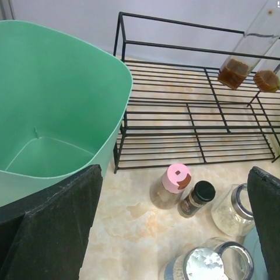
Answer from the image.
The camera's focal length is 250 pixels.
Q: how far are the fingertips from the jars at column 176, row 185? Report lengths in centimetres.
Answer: 30.4 cm
